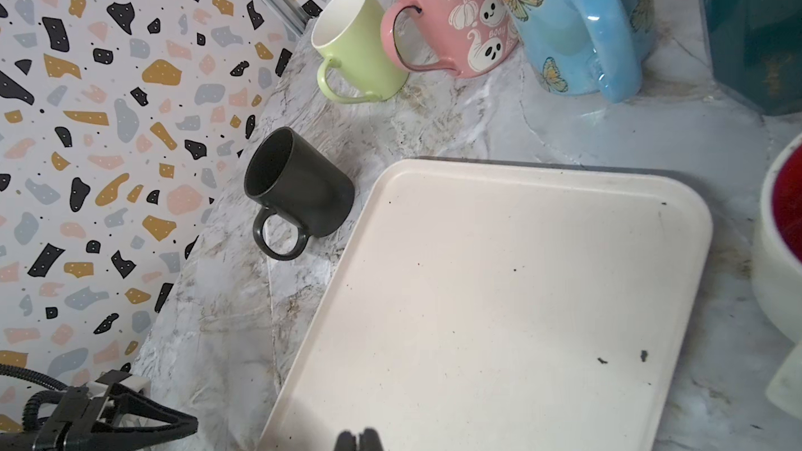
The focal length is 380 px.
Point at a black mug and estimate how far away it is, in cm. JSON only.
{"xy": [300, 187], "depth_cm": 38.4}
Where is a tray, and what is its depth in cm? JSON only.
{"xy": [495, 337], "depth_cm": 26.9}
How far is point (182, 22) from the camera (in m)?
0.67
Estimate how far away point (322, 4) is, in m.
0.73
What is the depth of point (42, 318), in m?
0.61
